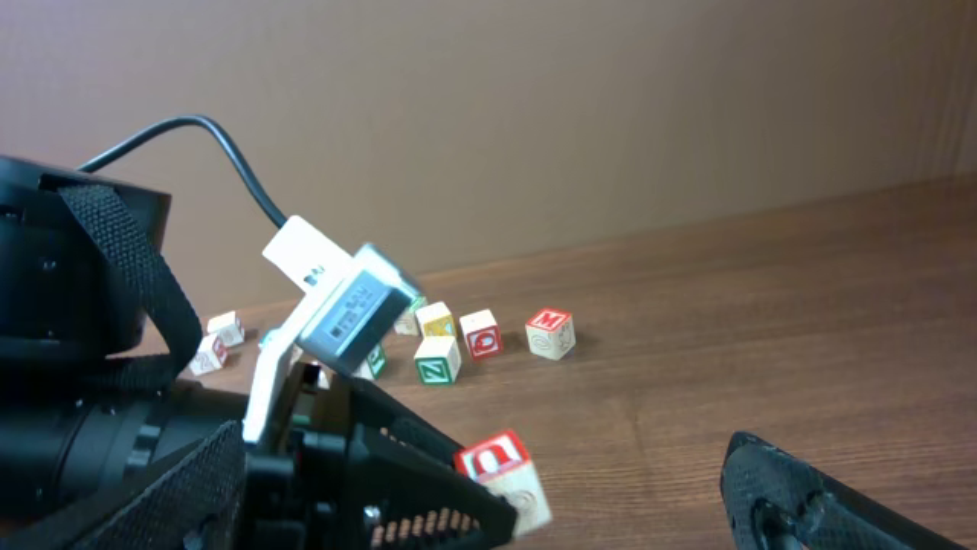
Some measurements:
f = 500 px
- how much further forward from the gripper tips to the cat cube near column 551, row 336
- 28.8cm.
- How far should you strafe to line up with the cat cube near column 551, row 336?
- 5.6cm to the right.
